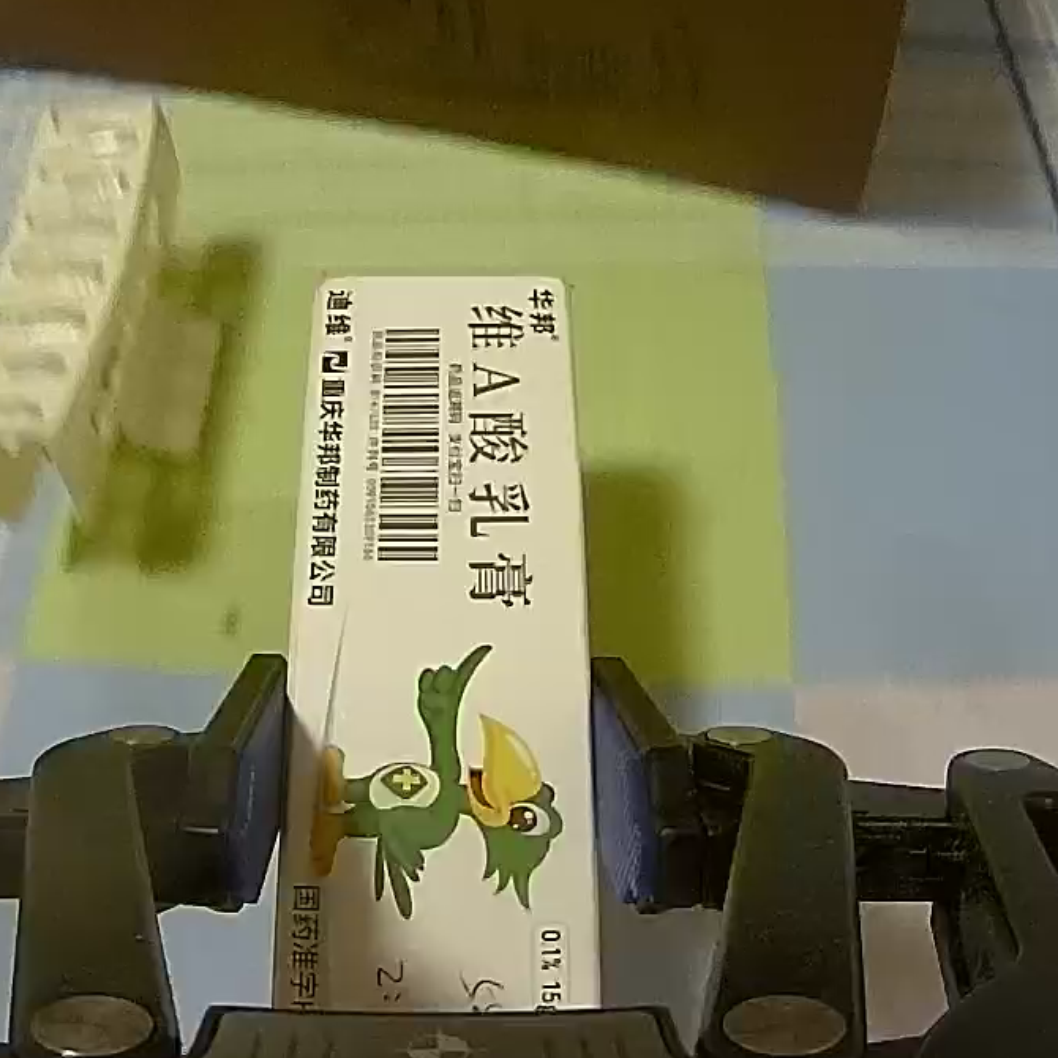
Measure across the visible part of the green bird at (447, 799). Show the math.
True span ~ 2.7 cm
Edges: (313, 859), (537, 761)
Span in the image = sqrt((537 - 313)**2 + (859 - 761)**2) = 244 px
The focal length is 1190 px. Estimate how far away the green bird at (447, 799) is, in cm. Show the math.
Depth = focal length * true span / span in the image = 1190 * 2.7 / 244 = 13.2 cm
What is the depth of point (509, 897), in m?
0.117
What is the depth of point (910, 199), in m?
0.259
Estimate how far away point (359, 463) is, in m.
0.148
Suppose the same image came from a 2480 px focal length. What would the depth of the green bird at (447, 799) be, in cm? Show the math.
Depth = focal length * true span / span in the image = 2480 * 2.7 / 244 = 27.4 cm
